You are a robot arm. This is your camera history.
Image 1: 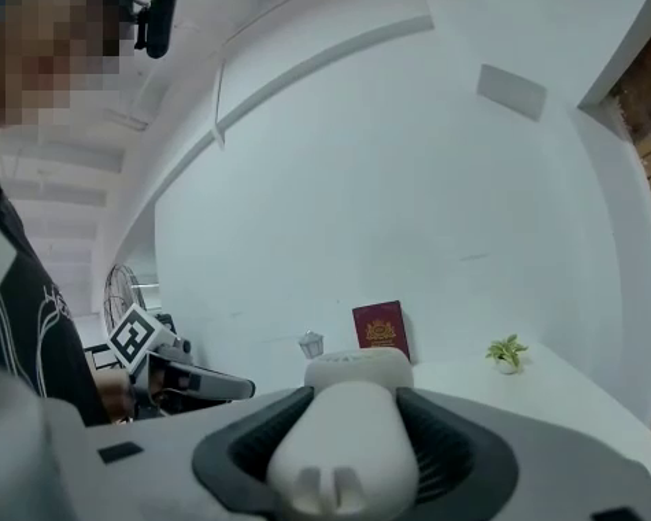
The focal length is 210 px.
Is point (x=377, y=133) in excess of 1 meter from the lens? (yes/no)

no

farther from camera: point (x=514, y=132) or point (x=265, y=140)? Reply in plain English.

Point (x=265, y=140) is farther.

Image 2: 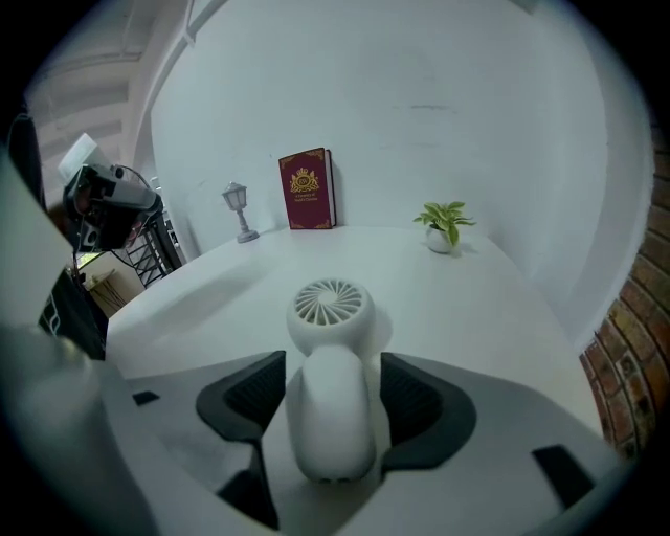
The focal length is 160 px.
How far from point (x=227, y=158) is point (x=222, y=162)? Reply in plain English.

Somewhere around 0.049 meters.

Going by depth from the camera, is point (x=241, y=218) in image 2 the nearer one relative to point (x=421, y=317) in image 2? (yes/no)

no

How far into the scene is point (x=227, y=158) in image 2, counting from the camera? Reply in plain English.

I'd estimate 0.507 meters.

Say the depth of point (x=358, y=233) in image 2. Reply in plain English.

The camera is 0.389 meters from point (x=358, y=233) in image 2.

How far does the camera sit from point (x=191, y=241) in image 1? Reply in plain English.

About 1.212 meters from the camera.

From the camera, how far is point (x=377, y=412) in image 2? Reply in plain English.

0.082 meters from the camera.

